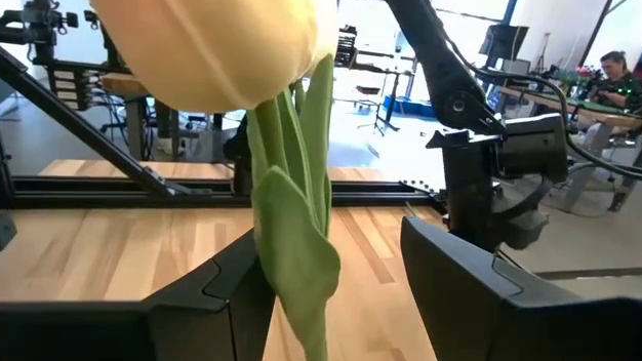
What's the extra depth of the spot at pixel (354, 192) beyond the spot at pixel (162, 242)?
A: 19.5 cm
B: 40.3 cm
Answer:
A
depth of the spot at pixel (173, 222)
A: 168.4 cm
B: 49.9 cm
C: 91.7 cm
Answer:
B
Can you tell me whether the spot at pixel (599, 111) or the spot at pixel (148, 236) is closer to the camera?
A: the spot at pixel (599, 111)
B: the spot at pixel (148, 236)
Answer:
B
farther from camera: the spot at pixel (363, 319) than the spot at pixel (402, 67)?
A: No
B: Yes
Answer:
A
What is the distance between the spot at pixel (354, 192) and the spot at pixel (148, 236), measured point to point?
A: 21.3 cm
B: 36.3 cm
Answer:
B
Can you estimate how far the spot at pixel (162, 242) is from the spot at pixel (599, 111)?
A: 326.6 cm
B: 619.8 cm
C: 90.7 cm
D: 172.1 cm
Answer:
A
